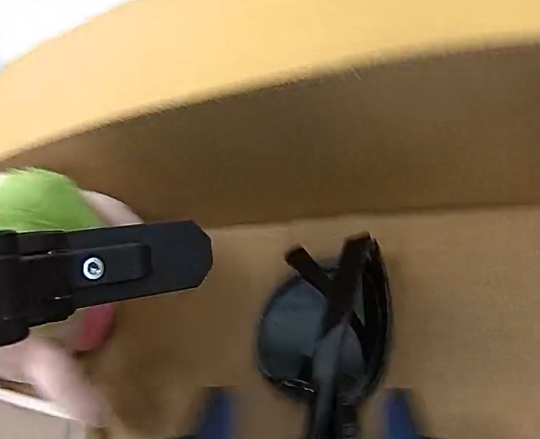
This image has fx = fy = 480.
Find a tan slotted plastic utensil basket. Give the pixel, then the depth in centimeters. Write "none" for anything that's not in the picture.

none

Estimate the distance between the camera and the open cardboard box near (390, 146). Write "none" for anything that's not in the picture.

17.0 cm.

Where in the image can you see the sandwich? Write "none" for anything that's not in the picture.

none

